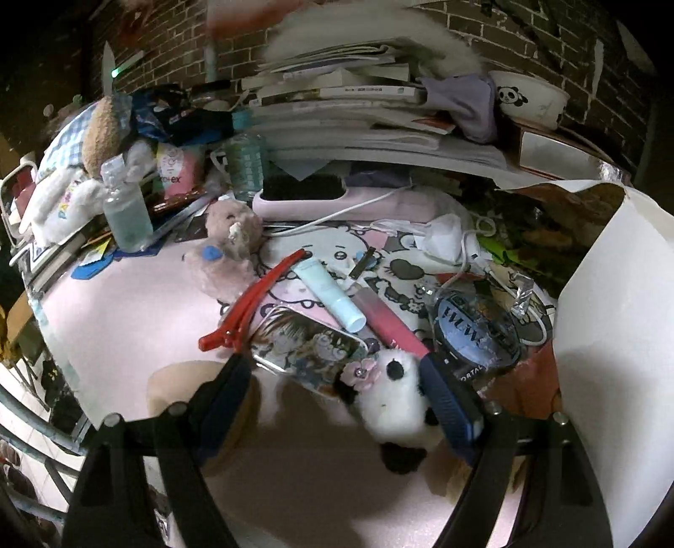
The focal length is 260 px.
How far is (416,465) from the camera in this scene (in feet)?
0.307

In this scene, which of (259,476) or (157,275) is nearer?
(259,476)

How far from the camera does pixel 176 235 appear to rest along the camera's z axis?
20.9 cm

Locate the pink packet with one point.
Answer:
(179, 173)

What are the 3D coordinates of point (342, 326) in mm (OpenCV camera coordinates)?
(3, 21, 140)

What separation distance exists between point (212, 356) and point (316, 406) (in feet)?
0.202

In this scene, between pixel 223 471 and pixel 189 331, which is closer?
pixel 223 471

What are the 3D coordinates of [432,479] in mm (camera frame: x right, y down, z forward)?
(44, 88, 87)

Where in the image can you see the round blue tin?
(476, 333)

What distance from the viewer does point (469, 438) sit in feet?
0.203

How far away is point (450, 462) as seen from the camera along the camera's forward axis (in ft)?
0.306

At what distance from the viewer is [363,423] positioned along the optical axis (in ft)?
0.359

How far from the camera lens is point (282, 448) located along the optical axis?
0.097m

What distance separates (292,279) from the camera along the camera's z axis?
0.165 meters

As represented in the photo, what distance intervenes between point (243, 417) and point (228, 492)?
39mm

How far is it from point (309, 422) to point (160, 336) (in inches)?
4.01

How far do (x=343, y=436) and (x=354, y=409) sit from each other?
1.5cm

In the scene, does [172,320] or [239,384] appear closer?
[239,384]

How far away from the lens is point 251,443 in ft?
0.316
